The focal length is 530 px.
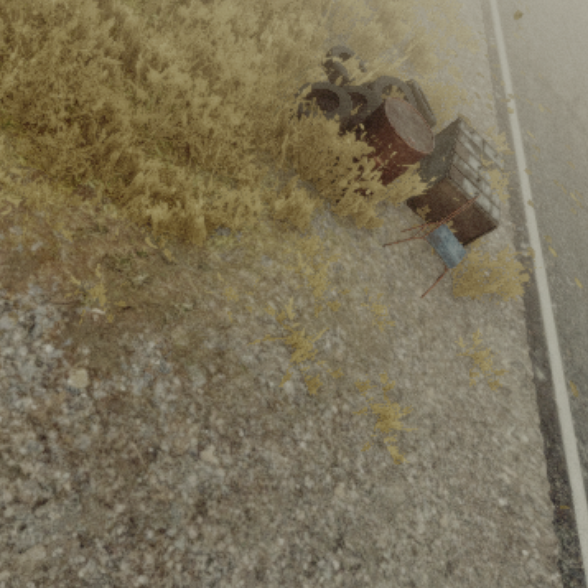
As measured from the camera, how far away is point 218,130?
4055 mm

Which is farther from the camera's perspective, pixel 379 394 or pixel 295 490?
pixel 379 394

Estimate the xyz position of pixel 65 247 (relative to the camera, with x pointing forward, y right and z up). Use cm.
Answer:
(327, -151, 30)

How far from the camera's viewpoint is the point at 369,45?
6.67 m

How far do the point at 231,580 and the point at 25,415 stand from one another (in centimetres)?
145

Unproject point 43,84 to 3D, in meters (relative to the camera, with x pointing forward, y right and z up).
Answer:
(3.23, -1.66, 1.38)

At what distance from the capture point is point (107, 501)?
2.77m

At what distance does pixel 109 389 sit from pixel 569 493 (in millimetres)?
4153

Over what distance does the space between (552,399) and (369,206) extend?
8.62 feet

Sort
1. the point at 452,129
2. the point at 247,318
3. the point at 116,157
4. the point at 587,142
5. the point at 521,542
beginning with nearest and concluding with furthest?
1. the point at 116,157
2. the point at 247,318
3. the point at 521,542
4. the point at 452,129
5. the point at 587,142

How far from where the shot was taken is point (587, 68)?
12.3m

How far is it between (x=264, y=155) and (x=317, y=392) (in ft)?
7.23

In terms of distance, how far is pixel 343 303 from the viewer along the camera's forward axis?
4.49 m

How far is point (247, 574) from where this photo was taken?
9.83ft

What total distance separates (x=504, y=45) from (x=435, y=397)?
7830 mm

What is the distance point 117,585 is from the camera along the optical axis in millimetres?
2607

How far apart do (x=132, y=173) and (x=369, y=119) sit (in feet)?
6.86

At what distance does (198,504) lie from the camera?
9.85 ft

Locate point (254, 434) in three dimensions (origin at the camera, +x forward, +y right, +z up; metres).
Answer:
(3.41, -0.27, -0.90)

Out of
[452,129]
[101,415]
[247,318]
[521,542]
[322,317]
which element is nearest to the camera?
[101,415]

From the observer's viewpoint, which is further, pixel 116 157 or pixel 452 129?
pixel 452 129

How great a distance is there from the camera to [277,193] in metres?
4.61

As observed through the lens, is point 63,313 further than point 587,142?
No
